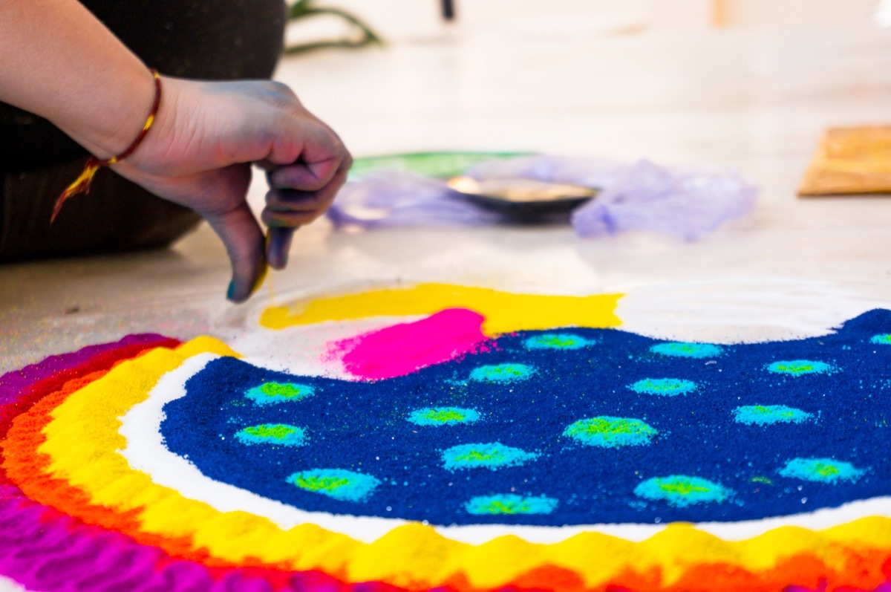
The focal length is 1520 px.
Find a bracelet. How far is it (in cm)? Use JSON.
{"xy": [98, 163], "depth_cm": 78.8}
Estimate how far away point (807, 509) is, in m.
0.603
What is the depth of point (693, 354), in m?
0.757
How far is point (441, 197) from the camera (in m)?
1.085
